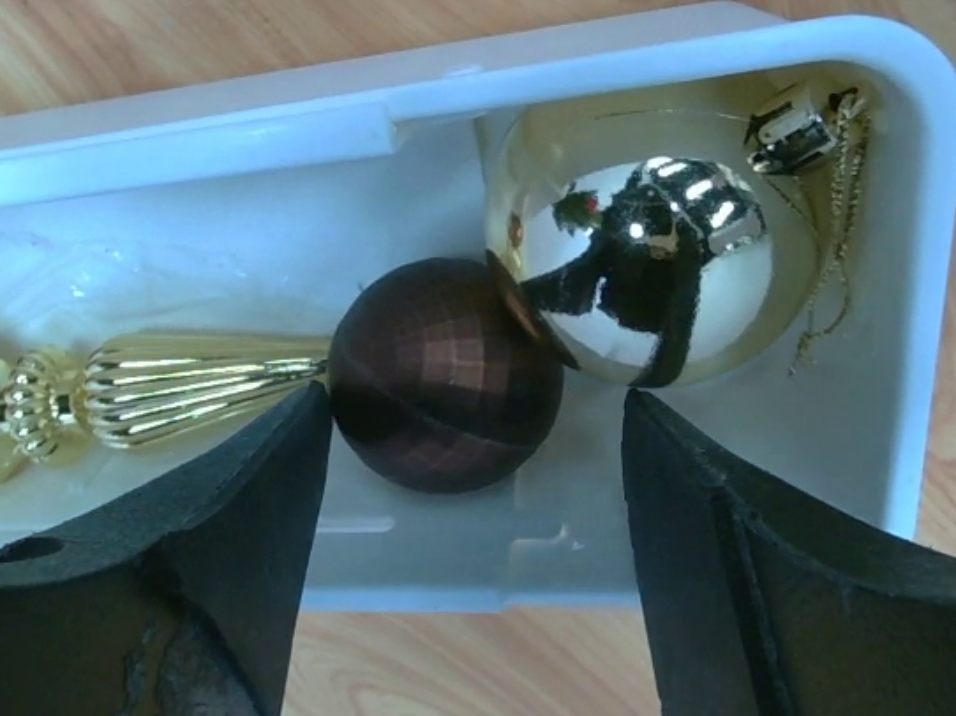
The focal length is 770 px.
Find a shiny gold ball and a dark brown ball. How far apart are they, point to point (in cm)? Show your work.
Shiny gold ball: at (653, 242), depth ≈ 11.8 cm
Dark brown ball: at (445, 383), depth ≈ 13.8 cm
Gap in the image plane ≈ 4.1 cm
Depth gap = 13.8 - 11.8 = 2.0 cm
Total distance = √(gap in the image plane² + depth gap²) = √(4.1² + 2.0²) = 4.6 cm
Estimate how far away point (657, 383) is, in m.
0.132
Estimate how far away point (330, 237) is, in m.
0.174
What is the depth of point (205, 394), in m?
0.182
